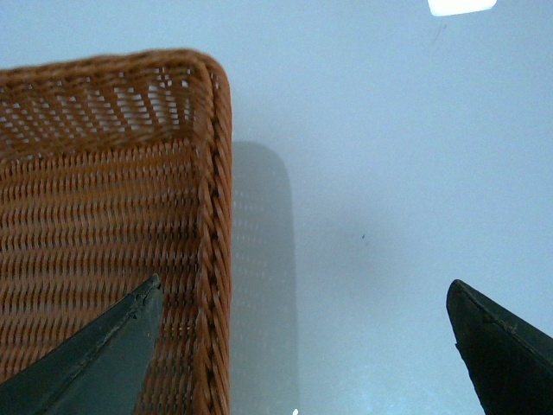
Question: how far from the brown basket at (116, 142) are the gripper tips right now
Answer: 21.7 cm

